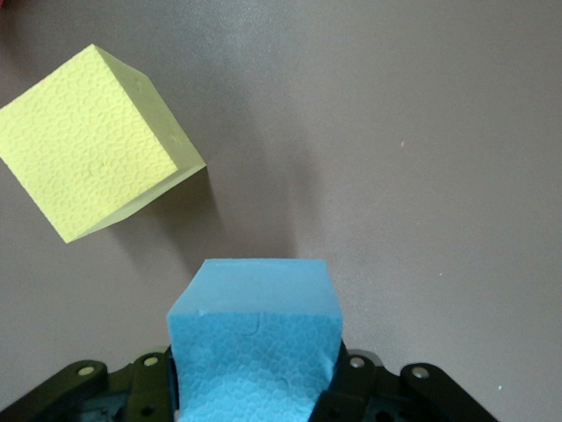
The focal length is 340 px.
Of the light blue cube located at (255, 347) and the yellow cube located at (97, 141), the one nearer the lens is the light blue cube.
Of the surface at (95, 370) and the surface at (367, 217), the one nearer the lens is the surface at (95, 370).
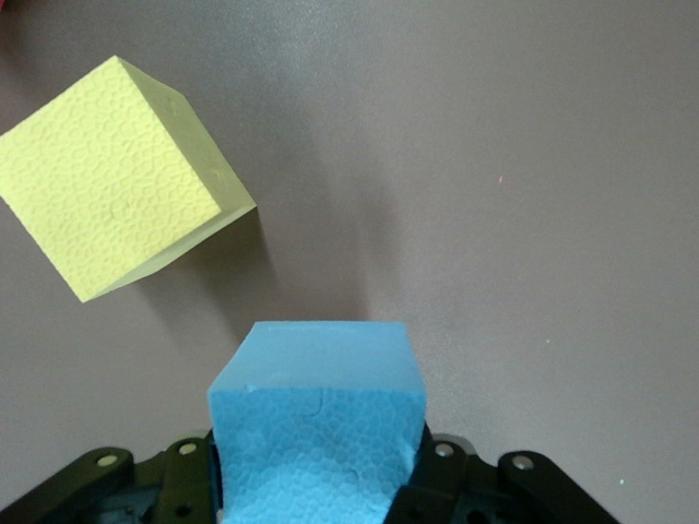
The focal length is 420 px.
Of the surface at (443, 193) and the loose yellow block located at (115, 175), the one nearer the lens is the loose yellow block located at (115, 175).
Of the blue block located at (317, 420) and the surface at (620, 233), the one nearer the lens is the blue block located at (317, 420).
